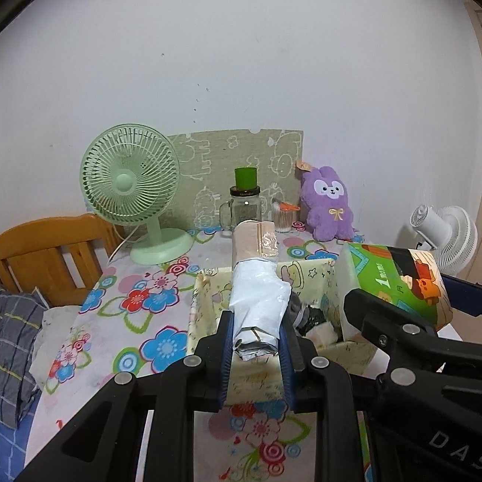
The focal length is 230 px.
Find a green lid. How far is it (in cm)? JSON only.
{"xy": [246, 176], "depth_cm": 50.0}
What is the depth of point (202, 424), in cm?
21.0
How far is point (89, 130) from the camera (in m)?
0.46
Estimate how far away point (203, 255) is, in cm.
54.4
